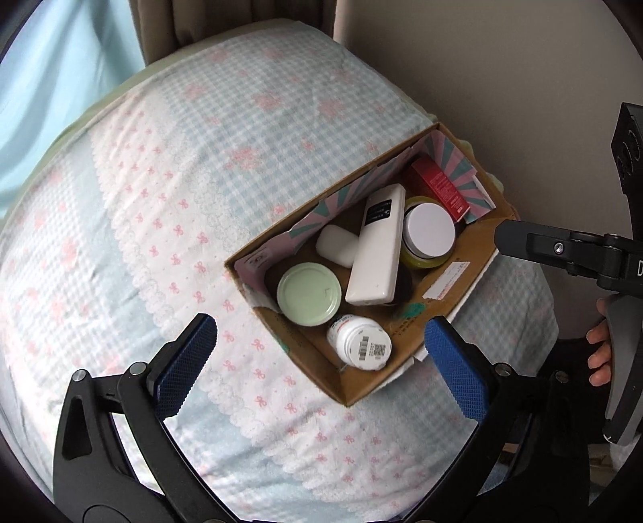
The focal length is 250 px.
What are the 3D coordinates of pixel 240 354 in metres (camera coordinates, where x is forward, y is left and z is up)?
(0.277, 0.102, -0.135)

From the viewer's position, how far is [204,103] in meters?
0.351

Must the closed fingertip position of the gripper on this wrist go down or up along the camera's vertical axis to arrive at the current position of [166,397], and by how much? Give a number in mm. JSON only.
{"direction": "down", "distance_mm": 19}

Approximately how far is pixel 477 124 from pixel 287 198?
0.527 metres

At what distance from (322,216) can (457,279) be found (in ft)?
0.562

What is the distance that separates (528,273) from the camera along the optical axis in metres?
0.346

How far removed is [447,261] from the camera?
0.302 meters

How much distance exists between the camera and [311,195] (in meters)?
0.337

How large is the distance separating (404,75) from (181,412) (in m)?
0.888

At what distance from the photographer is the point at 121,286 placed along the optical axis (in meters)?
0.268

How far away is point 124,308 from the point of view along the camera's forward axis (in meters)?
0.262

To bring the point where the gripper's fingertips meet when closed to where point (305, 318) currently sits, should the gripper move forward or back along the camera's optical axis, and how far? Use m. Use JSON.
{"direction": "forward", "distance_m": 0.126}

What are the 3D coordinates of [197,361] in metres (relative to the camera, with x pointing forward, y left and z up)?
(0.090, 0.054, -0.050)

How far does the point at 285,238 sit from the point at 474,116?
57.7 centimetres

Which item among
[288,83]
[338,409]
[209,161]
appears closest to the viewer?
[338,409]

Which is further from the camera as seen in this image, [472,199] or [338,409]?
[472,199]

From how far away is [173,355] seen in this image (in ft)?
0.249

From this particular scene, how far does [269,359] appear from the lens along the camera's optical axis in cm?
28.1

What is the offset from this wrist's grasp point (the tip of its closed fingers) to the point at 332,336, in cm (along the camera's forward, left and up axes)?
(12.0, -1.1, -6.0)

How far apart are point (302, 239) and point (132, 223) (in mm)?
261

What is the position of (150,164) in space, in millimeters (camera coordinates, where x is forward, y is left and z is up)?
(312, 275, 130)

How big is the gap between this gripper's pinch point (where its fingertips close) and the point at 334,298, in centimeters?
13.7

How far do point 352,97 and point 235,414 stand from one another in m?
0.538

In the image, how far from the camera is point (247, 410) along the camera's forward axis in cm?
25.8

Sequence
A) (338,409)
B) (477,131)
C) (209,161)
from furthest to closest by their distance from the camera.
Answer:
(477,131) > (209,161) > (338,409)

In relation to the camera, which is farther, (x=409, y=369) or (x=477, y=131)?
(x=477, y=131)

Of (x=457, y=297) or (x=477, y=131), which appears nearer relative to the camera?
(x=457, y=297)
